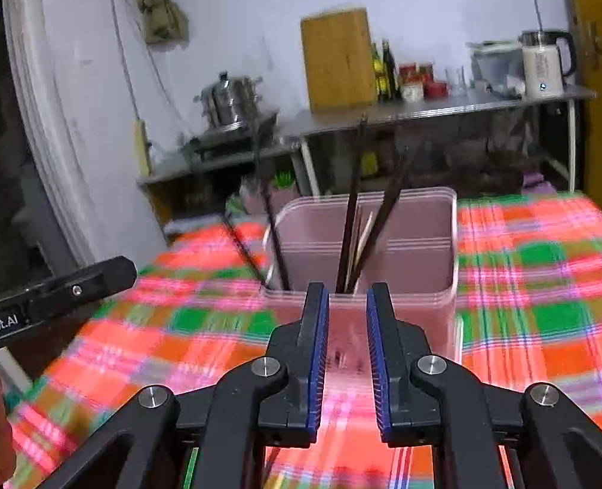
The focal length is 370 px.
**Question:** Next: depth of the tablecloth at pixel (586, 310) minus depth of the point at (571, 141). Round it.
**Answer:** -0.8 metres

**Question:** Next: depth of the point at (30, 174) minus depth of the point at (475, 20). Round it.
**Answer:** 0.3 metres

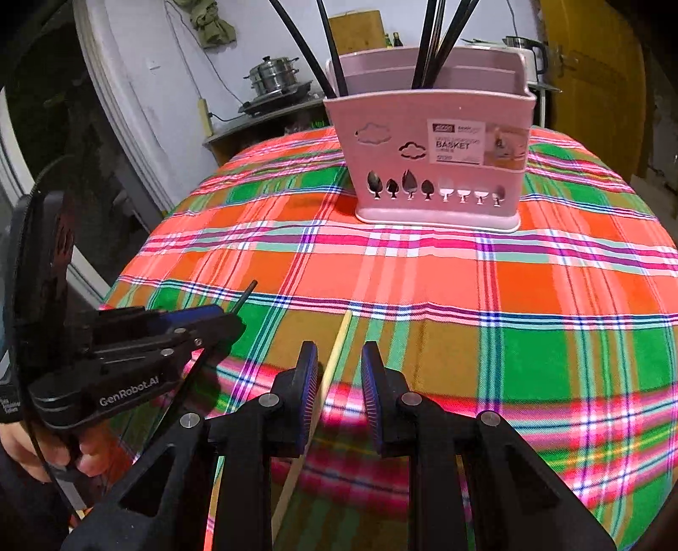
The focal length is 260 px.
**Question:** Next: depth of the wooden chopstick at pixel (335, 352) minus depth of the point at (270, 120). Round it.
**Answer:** -1.0 metres

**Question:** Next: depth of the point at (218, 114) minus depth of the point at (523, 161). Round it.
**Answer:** 1.0 metres

